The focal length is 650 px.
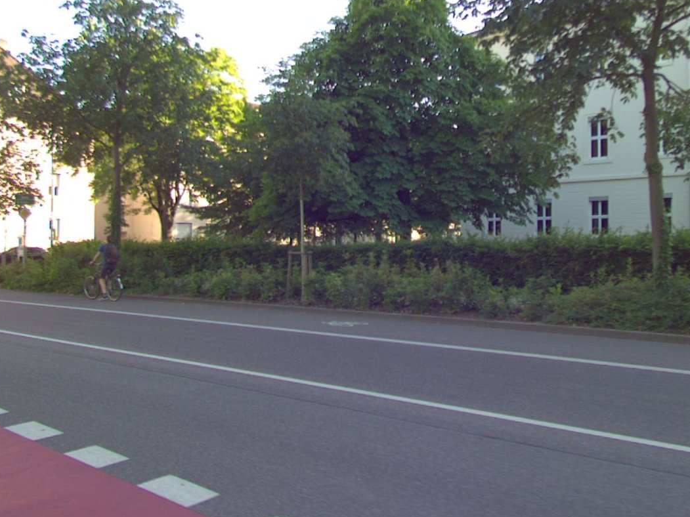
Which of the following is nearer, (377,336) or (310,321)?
(377,336)

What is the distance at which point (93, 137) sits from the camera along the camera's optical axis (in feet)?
73.6

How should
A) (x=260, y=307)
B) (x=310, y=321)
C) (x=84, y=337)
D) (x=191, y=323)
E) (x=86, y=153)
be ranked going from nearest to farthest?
1. (x=84, y=337)
2. (x=191, y=323)
3. (x=310, y=321)
4. (x=260, y=307)
5. (x=86, y=153)

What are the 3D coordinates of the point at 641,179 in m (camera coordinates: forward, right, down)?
(31.93, 14.54, -3.77)

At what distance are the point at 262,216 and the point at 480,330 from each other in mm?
15339

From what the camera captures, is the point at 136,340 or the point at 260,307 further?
the point at 260,307

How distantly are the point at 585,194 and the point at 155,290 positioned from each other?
2279 centimetres

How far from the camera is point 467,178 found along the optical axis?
24806 millimetres

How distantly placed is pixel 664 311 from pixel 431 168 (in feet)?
49.0

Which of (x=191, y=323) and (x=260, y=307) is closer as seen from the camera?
(x=191, y=323)

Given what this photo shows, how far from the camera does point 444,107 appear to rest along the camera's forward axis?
25246 mm

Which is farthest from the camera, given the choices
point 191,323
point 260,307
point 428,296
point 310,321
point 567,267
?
point 567,267

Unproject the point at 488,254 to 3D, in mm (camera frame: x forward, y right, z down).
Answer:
(19333, 4256, -134)

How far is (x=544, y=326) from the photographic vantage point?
12.0 m

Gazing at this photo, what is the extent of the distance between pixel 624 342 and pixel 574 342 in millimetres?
804

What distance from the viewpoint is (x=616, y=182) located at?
32773 millimetres

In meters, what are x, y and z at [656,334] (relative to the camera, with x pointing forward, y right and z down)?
(10.78, 5.11, 1.21)

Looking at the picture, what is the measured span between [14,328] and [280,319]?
511 centimetres

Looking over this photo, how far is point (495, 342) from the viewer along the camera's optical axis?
10.4 meters

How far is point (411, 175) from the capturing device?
25.0 m

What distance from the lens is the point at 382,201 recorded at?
81.1 feet

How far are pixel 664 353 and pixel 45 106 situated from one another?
18.3 metres

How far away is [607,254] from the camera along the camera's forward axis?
56.3 feet
